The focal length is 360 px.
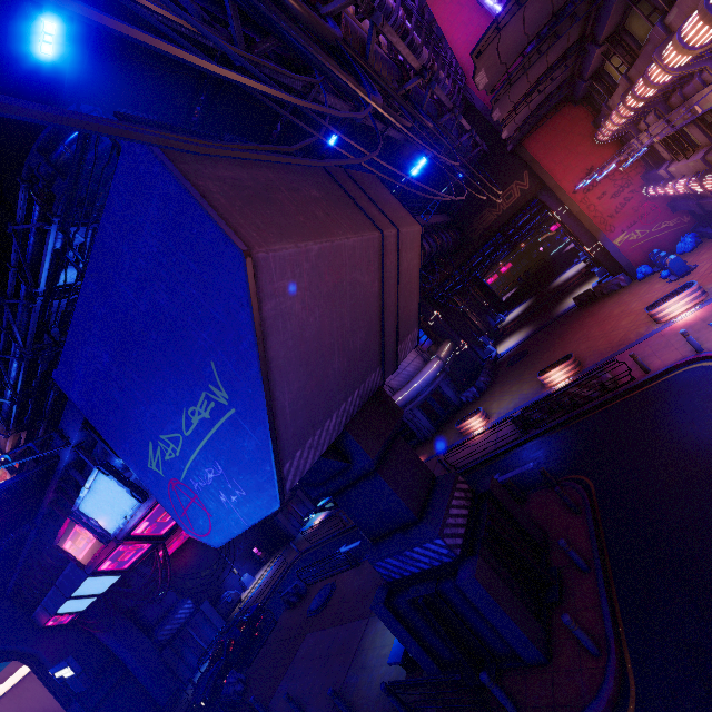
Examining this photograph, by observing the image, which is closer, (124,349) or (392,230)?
(124,349)

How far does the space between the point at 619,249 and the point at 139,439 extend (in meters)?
30.1

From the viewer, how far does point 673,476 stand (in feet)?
34.5

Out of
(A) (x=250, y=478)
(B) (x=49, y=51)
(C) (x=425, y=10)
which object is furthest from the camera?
(C) (x=425, y=10)

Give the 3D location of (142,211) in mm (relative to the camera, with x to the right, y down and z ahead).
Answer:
(-3532, -2389, 5902)

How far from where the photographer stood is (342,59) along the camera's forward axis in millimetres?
7141

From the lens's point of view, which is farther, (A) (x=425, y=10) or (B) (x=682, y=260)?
(B) (x=682, y=260)

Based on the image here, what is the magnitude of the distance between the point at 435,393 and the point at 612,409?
15.7m

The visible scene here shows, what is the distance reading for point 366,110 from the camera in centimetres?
299

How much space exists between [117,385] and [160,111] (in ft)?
31.2

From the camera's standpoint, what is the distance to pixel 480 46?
9430 millimetres

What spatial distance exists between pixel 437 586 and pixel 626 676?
412 cm

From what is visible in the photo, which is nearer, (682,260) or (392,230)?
(392,230)

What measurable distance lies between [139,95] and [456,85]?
20.7 meters

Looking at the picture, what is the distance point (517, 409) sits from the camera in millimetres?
21531

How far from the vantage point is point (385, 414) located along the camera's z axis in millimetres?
11094

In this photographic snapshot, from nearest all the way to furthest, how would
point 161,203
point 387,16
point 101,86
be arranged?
point 161,203 < point 101,86 < point 387,16

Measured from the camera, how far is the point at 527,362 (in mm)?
27297

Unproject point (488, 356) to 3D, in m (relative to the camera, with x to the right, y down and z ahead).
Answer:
(13.30, 0.06, 35.62)

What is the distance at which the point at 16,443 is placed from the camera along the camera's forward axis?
28.2 m

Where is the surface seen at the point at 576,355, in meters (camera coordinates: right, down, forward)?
(13.54, -0.03, 21.83)

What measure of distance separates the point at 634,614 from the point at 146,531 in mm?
14114

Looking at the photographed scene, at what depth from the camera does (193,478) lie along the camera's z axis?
8.16 metres
